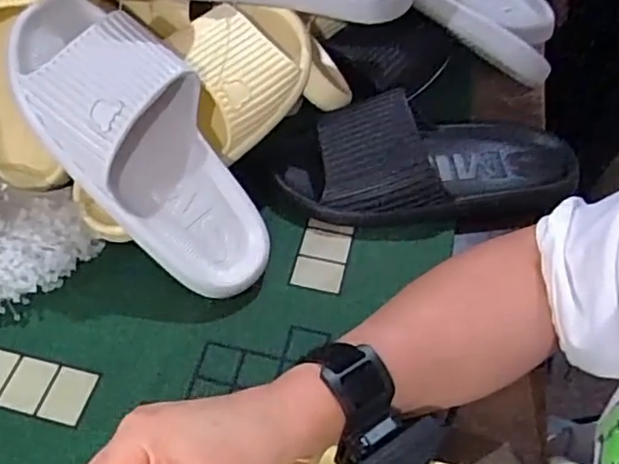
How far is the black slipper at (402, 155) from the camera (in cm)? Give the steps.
Edges: (267, 170), (566, 143)
True size across the view ≈ 26.5 cm
Size in pixels = √((566 − 267)² + (170 − 143)²) = 300 px
Focal length ≈ 620 px
Distance from the camera = focal length × true size ÷ size in pixels = 620 × 26.5 ÷ 300 = 54.8 cm
